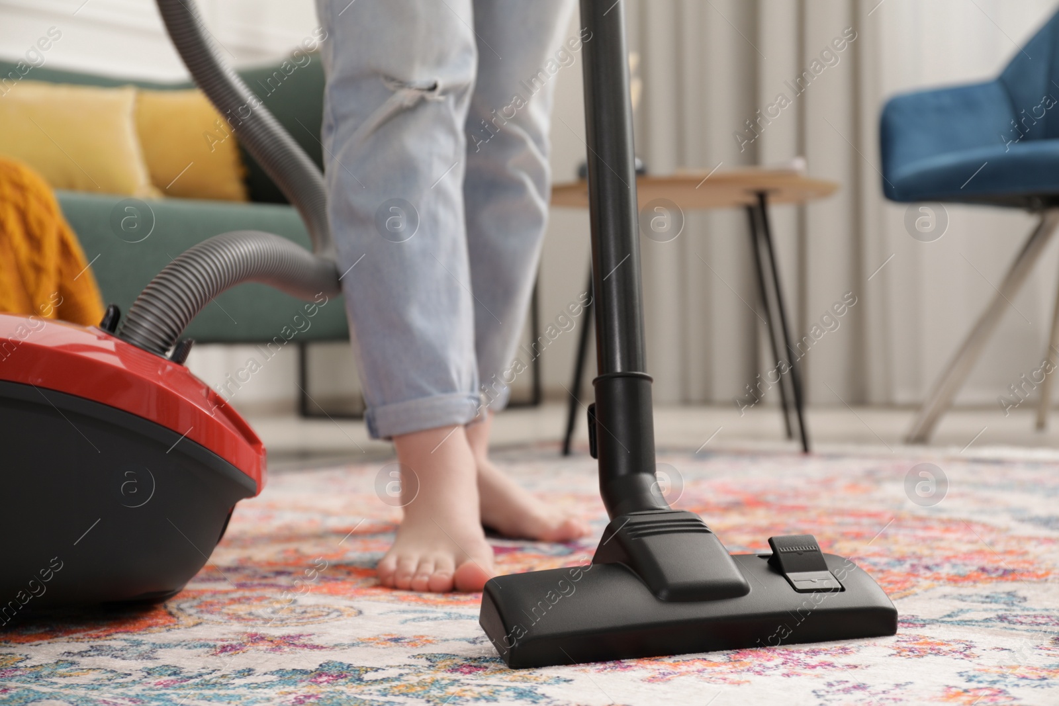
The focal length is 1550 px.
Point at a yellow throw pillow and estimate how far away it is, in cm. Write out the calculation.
Position in the image: (188, 146)
Opposite edges: (142, 90), (233, 200)
Span in pixels = sqrt((233 - 142)^2 + (200 - 90)^2) = 143 px
Actual span: about 28.1 cm
Depth = focal length * actual span / span in pixels = 1550 * 28.1 / 143 = 304.6 cm
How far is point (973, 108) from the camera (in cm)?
281.7
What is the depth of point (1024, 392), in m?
3.56
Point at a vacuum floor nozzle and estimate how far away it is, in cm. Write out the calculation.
Position in the image: (680, 624)
Opposite edges: (480, 621), (883, 596)
Span in pixels = sqrt((883 - 480)^2 + (621 - 596)^2) = 404 px
Actual span: about 28.4 cm
Depth = focal length * actual span / span in pixels = 1550 * 28.4 / 404 = 109.0 cm
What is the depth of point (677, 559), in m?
1.10
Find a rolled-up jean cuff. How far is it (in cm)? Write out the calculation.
Position in the image: (421, 414)
Opposite edges: (368, 425), (478, 403)
Span in pixels = sqrt((478 - 368)^2 + (425 - 403)^2) = 112 px
Actual span: about 10.0 cm
Depth = focal length * actual span / span in pixels = 1550 * 10.0 / 112 = 138.4 cm
